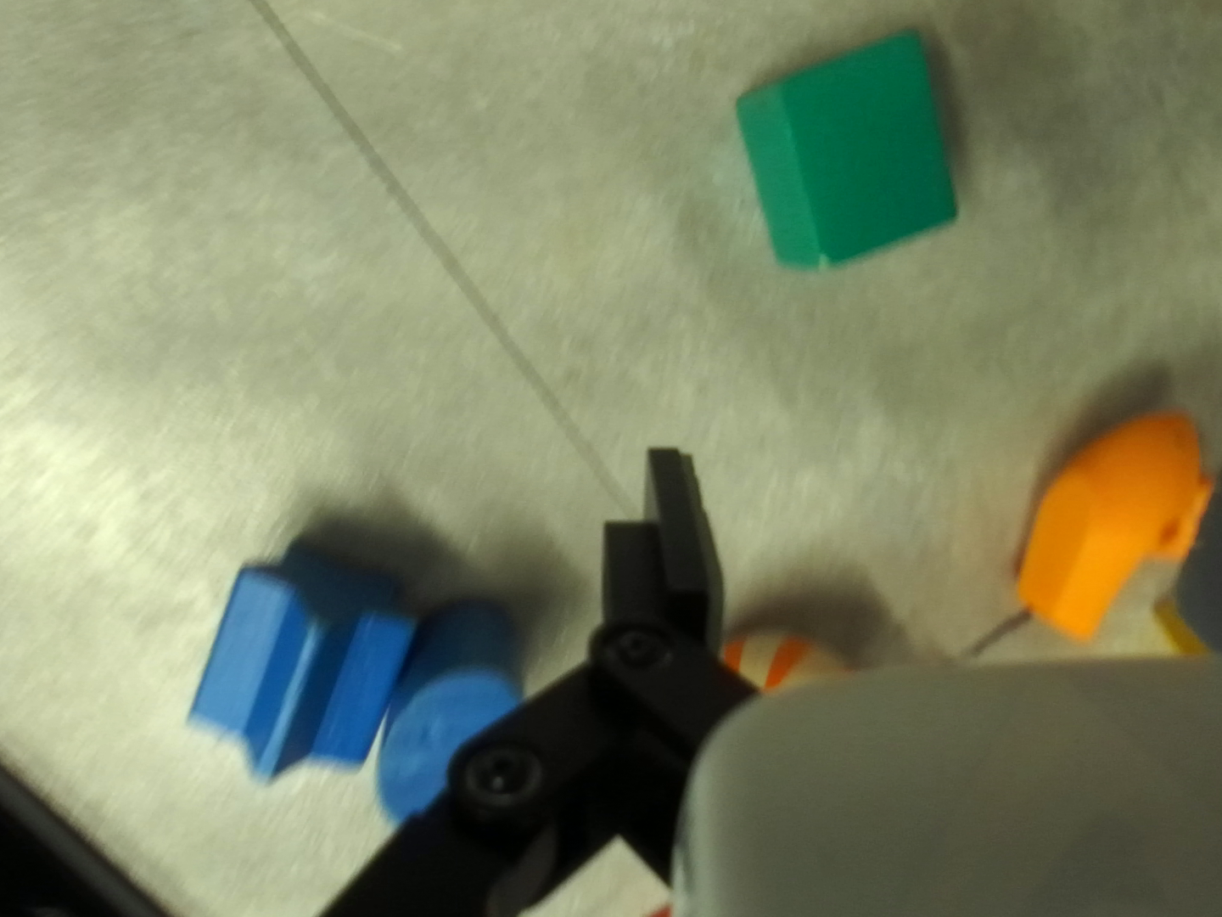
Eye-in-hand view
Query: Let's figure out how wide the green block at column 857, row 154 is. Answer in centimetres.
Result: roughly 4.0cm
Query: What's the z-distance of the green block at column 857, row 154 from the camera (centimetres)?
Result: roughly 18.8cm
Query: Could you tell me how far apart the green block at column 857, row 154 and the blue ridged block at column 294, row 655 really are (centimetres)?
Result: roughly 16.3cm
